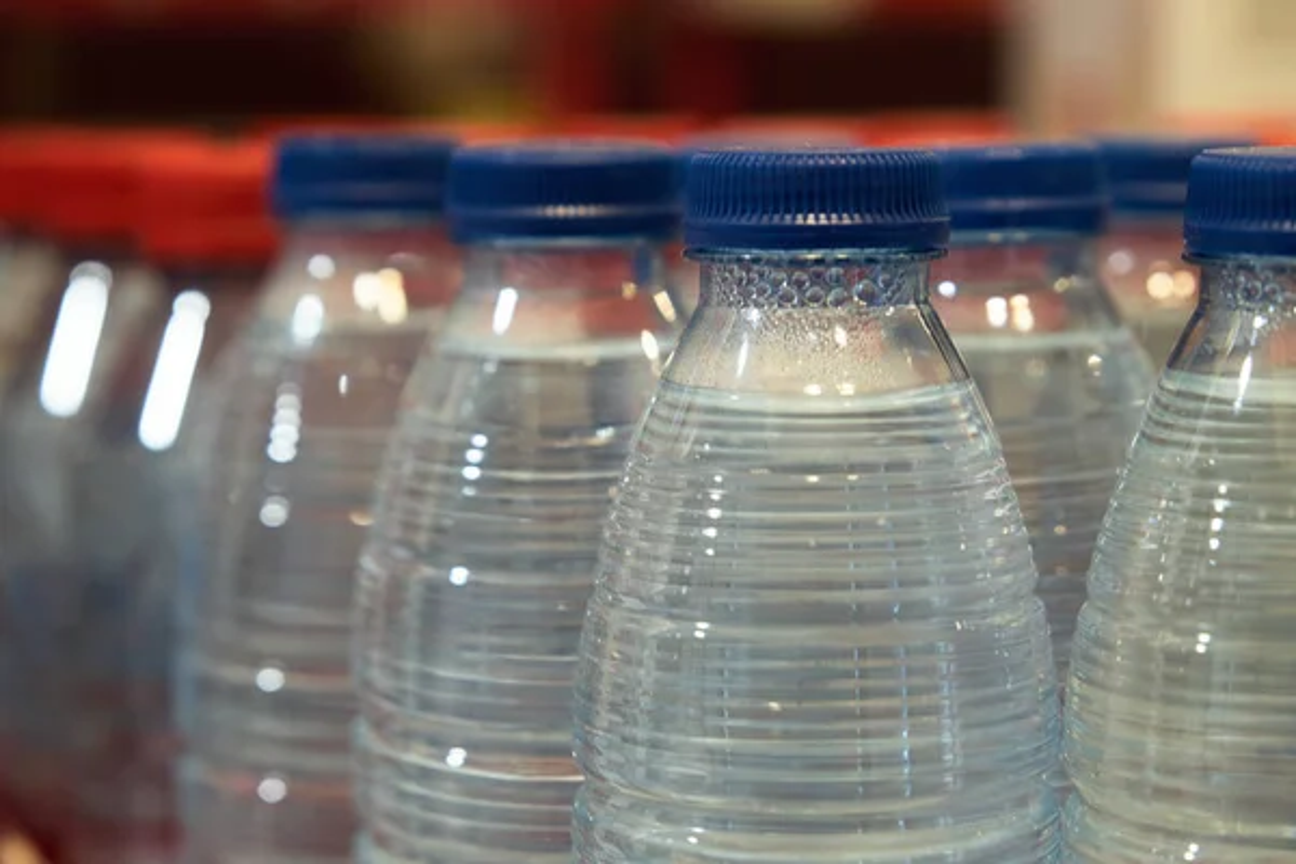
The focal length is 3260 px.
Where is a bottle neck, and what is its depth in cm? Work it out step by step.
Location: (815, 327)
Opposite edges: (687, 329), (942, 327)
Size in pixels = √((942 − 687)² + (329 − 327)²) = 255 px
True size ≈ 3.2 cm
Distance = focal length × true size ÷ size in pixels = 3260 × 3.2 ÷ 255 = 40.9 cm
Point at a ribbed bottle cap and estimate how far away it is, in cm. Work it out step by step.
Location: (815, 199)
Opposite edges: (687, 197), (942, 201)
Size in pixels = √((942 − 687)² + (201 − 197)²) = 255 px
True size ≈ 3.1 cm
Distance = focal length × true size ÷ size in pixels = 3260 × 3.1 ÷ 255 = 39.6 cm
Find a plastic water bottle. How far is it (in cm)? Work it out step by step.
Location: (1042, 344)
Opposite edges: (1007, 145), (1063, 681)
Size in pixels = √((1063 − 1007)² + (681 − 145)²) = 539 px
True size ≈ 7.8 cm
Distance = focal length × true size ÷ size in pixels = 3260 × 7.8 ÷ 539 = 47.2 cm
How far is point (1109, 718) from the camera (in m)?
0.410
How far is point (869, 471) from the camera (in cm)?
40.7
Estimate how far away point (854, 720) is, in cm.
40.2
